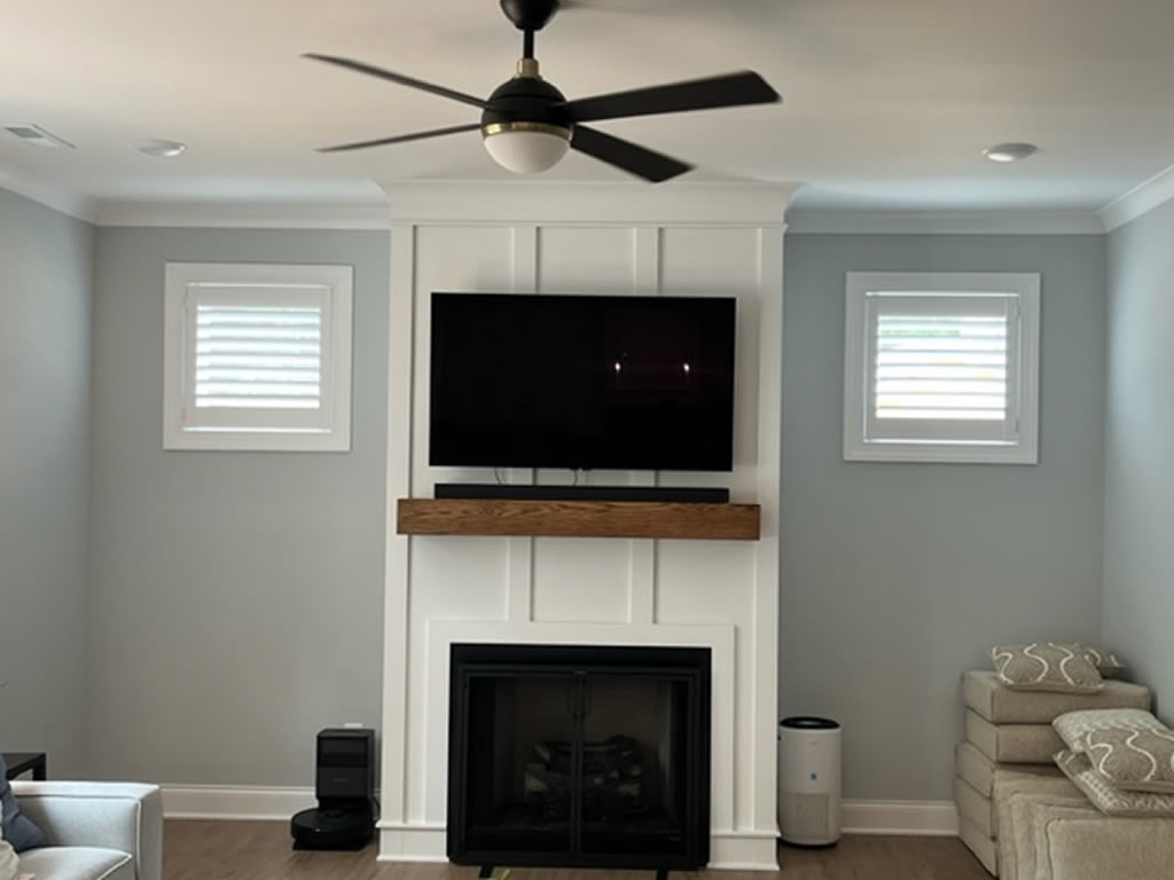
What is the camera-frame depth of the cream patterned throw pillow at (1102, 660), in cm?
528.1
